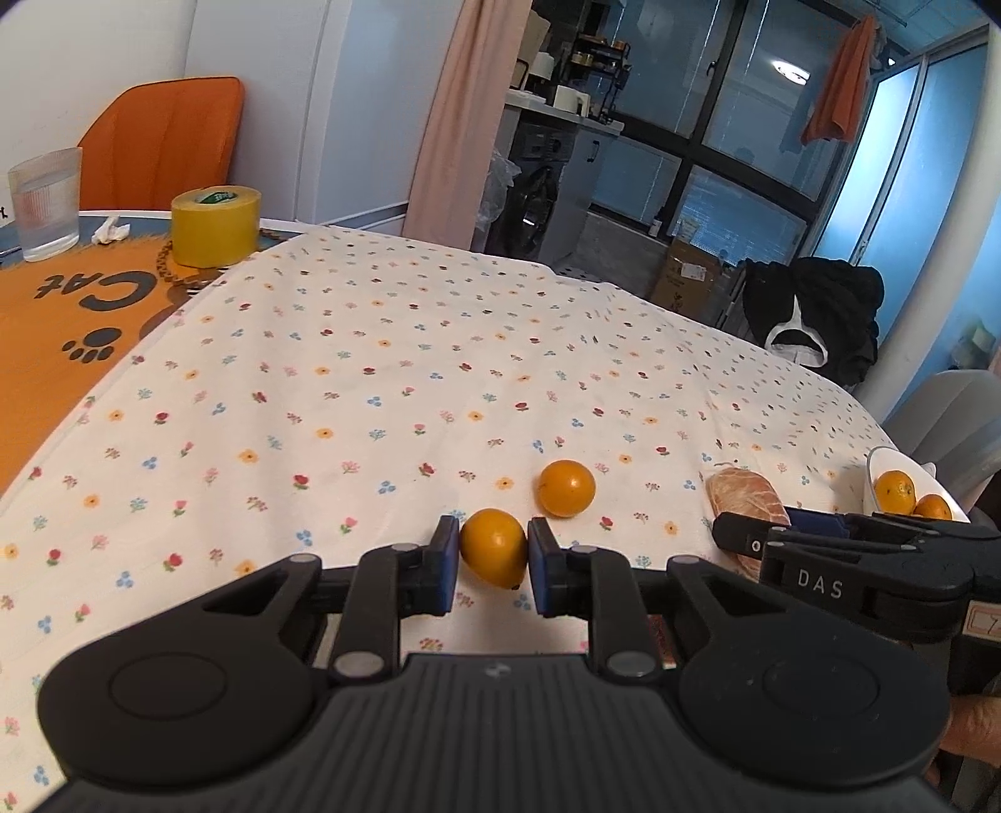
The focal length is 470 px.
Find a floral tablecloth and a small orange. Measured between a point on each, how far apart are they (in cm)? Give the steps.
Floral tablecloth: pixel (401, 351), depth ≈ 27.6 cm
Small orange: pixel (495, 546), depth ≈ 14.2 cm
Offset in the image plane ≈ 9.9 cm
Depth offset = 27.6 - 14.2 = 13.4 cm
Total distance = sqrt(offset in the image plane^2 + depth offset^2) = sqrt(9.9^2 + 13.4^2) = 16.7 cm
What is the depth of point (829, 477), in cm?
29.5
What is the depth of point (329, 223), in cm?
83.4
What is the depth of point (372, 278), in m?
0.342
